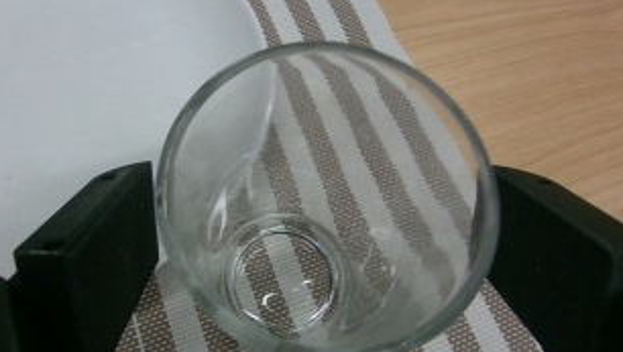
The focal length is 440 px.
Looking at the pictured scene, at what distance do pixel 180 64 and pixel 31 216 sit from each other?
0.311ft

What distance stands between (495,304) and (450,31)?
0.478ft

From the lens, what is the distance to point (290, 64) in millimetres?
88

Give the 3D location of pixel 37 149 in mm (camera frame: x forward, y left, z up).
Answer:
(183, 119, 12)

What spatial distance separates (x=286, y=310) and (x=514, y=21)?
0.207 m

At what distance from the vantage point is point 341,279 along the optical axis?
0.554 ft

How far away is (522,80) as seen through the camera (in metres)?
0.243

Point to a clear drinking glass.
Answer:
[328,208]

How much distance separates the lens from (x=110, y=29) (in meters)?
0.211

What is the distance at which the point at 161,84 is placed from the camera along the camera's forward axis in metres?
0.204

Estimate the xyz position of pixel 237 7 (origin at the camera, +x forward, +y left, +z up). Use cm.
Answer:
(21.1, 3.6, 8.2)

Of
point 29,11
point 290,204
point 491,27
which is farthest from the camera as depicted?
point 491,27

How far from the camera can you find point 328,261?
174 millimetres

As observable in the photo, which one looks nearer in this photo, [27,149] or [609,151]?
[27,149]

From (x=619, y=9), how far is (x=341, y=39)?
17.3cm

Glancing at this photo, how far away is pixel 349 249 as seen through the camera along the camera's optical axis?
0.531ft

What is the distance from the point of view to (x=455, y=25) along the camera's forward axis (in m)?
0.252

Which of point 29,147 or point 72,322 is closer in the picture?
point 72,322
